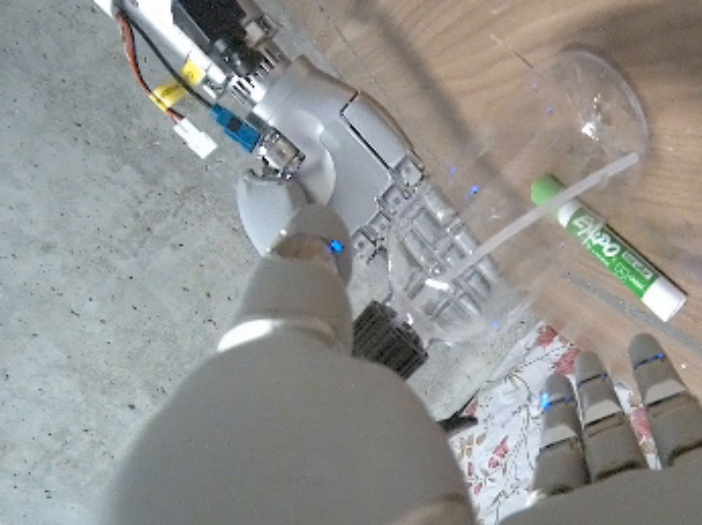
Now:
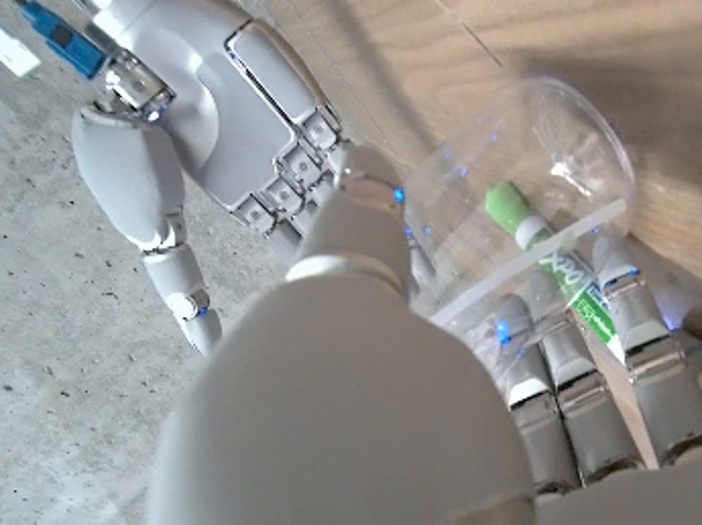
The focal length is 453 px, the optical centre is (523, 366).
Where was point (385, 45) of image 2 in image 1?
[445, 78]
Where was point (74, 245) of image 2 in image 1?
[182, 280]
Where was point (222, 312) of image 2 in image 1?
hidden
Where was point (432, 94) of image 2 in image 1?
[484, 112]
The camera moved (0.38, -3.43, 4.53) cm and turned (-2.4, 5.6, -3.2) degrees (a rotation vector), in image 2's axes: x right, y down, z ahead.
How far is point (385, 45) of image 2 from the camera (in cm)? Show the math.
In image 1: (445, 78)
Lens distortion: small, but non-square pixels can throw off triangulation
Depth by eye ≈ 25.9 cm
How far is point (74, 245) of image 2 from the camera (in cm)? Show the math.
In image 1: (182, 280)
Lens distortion: small, but non-square pixels can throw off triangulation
Depth by eye ≈ 58.9 cm
